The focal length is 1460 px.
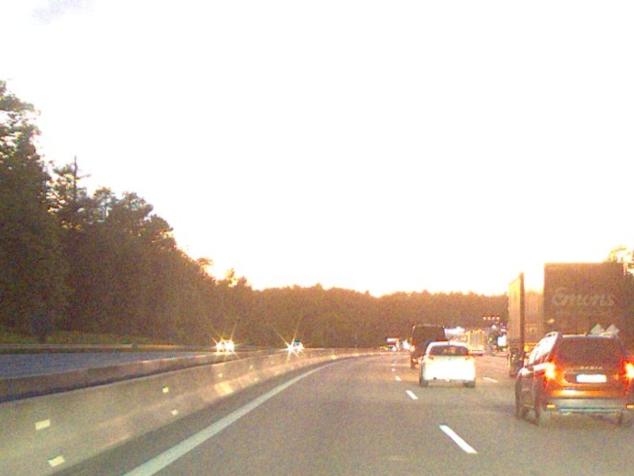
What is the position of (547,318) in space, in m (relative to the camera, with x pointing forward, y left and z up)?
(45.81, -7.27, -2.42)

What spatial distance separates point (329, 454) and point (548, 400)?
6607 mm

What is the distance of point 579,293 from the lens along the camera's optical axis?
45.9 metres

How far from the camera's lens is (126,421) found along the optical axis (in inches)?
868

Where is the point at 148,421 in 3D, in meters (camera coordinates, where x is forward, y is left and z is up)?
(23.77, 2.73, -2.85)

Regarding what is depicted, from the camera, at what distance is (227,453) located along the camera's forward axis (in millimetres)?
20151

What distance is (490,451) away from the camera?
2091 cm

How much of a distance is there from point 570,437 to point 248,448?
619 centimetres

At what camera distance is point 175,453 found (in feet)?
66.0

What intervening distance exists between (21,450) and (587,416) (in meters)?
11.9

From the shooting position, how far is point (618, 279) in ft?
150

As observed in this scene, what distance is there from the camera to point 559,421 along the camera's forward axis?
80.8 ft

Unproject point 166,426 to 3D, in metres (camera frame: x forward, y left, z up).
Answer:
(25.35, 2.61, -3.13)

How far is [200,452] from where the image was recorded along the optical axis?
20.2 m

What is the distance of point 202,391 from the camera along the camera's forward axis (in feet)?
107
